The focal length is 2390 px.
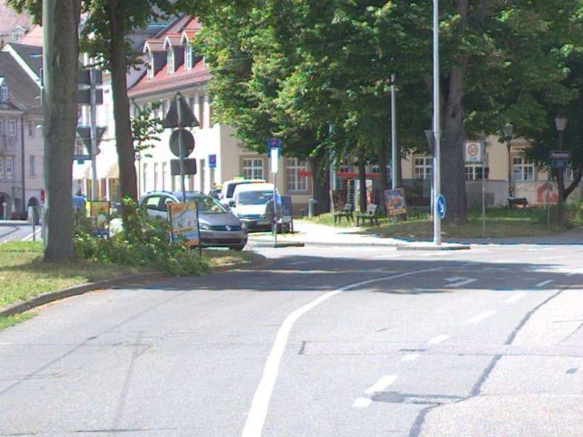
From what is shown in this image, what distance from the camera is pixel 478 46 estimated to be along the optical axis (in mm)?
73131

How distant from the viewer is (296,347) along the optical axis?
24.7 m

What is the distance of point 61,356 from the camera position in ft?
78.0

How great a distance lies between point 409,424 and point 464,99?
59.5 metres

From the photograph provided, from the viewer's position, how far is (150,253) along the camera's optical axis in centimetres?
4599

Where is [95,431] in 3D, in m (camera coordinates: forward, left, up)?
(16.00, 1.30, -1.41)

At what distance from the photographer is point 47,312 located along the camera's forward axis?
31.5 meters

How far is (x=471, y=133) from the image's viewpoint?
75.1 m

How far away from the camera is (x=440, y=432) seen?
1562 centimetres

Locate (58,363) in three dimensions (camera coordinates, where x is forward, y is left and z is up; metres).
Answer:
(23.11, 2.24, -1.38)

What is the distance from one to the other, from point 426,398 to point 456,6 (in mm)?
55956

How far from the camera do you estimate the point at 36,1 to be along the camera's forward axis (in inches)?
1832

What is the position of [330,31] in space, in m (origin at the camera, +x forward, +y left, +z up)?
(72.96, -1.18, 5.67)

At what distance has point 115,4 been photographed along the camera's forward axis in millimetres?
49116
